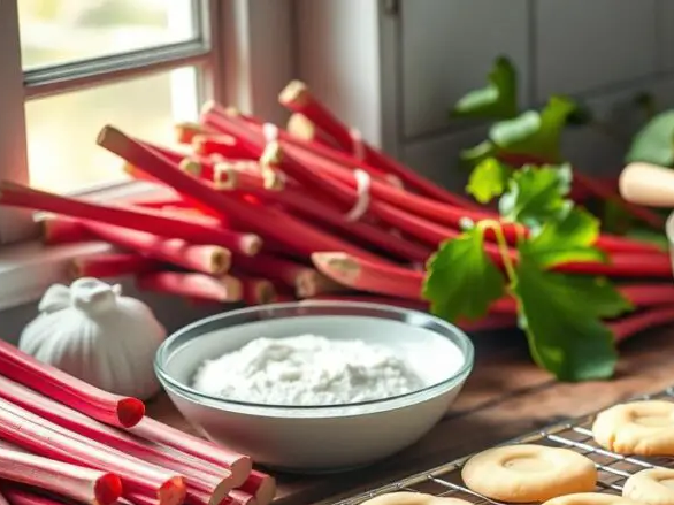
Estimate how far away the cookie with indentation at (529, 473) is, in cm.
129.8
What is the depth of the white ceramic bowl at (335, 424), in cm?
135.3
